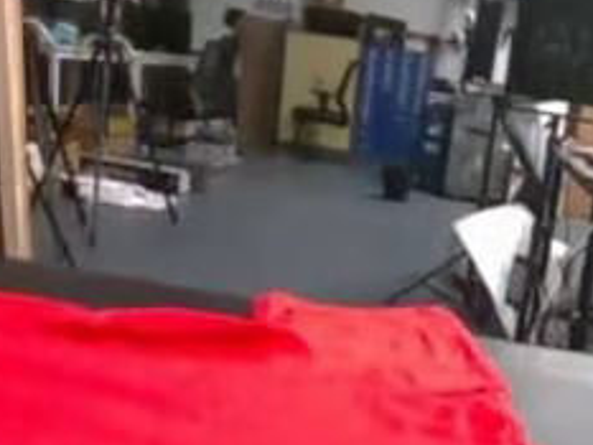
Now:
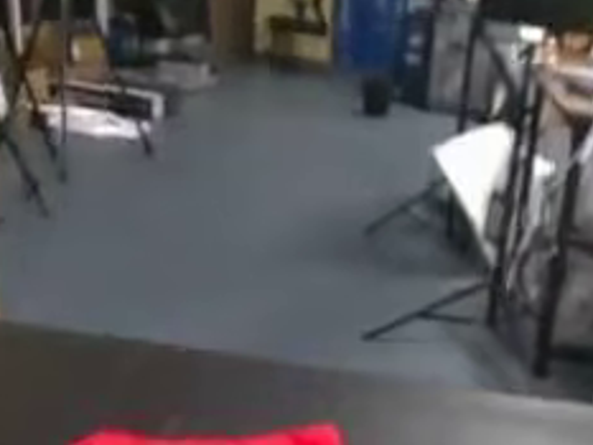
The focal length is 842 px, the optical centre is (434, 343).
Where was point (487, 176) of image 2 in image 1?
[509, 242]
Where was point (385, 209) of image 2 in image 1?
[404, 283]
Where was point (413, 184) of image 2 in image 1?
[431, 262]
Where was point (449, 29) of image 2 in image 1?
[469, 118]
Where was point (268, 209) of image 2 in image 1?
[289, 279]
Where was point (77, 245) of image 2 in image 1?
hidden
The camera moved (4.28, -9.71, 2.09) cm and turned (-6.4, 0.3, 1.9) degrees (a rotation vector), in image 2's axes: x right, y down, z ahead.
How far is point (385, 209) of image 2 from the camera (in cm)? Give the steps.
In image 1: (404, 283)
Lens distortion: small
Without the rotation = (404, 283) rotated by (6.4, -0.3, -1.9) degrees = (396, 188)
Parallax in y = 188 - 209 = -21 px
Pixels from centre = 188 - 343 = -155 px
Depth = (focal length * move down - pixels from centre * move ahead) / parallax = (842 * (-9.71) - (-155) * 2.09) / (-21) = (-8175.82 - (-323.95)) / (-21) = -7851.87 / (-21) = 373.9 cm
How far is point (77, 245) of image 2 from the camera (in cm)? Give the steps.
In image 1: hidden, so can't triangulate
Estimated depth ~ 297.1 cm
